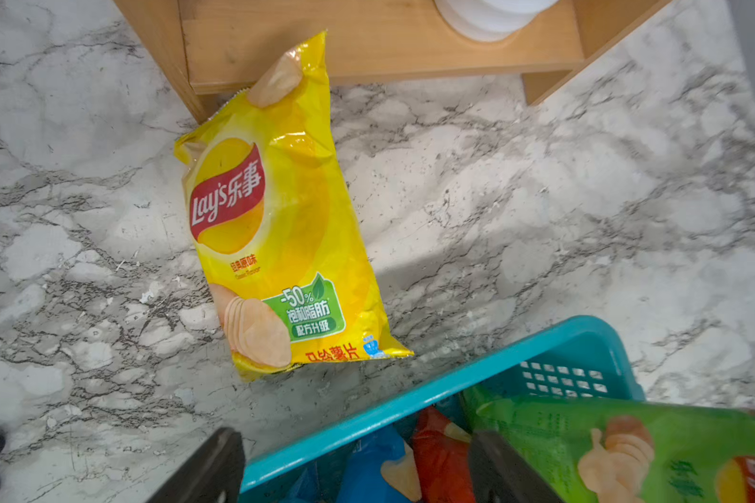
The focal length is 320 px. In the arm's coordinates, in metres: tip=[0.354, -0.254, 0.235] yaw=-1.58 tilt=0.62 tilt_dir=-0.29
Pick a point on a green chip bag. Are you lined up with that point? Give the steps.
Green chip bag: at (666, 474)
Spot straight below the gripper: (311, 349)
Gap right in the picture ≈ 0.199 m
Gap up in the picture ≈ -0.054 m
Picture right, in the arm's axes = (cos(yaw), sin(yaw)) = (cos(-1.58), sin(-1.58)) = (-0.009, -1.000)
Picture up, in the arm's axes = (-sin(yaw), cos(yaw)) = (1.000, -0.009)
Move = gap right · picture right + gap up · picture up = 0.199 · (-0.009, -1.000) + (-0.054) · (1.000, -0.009) = (-0.056, -0.199) m
Target = tip + move = (0.354, -0.254) + (-0.056, -0.199) = (0.298, -0.453) m
Distance to move = √((-0.056)² + (-0.199)²) = 0.207 m
Lined up (within 0.02 m)? 0.207 ≥ 0.02, so no
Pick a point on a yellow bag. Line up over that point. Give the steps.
Yellow bag: at (273, 220)
Spot straight below the gripper: (311, 349)
Gap right in the picture ≈ -0.032 m
Gap up in the picture ≈ 0.088 m
Picture right, in the arm's axes = (cos(yaw), sin(yaw)) = (cos(-1.58), sin(-1.58)) = (-0.009, -1.000)
Picture up, in the arm's axes = (-sin(yaw), cos(yaw)) = (1.000, -0.009)
Move = gap right · picture right + gap up · picture up = -0.032 · (-0.009, -1.000) + 0.088 · (1.000, -0.009) = (0.088, 0.031) m
Target = tip + move = (0.354, -0.254) + (0.088, 0.031) = (0.442, -0.223) m
Distance to move = √(0.088² + 0.031²) = 0.093 m
Lined up already (within 0.02 m)? 0.093 ≥ 0.02, so no
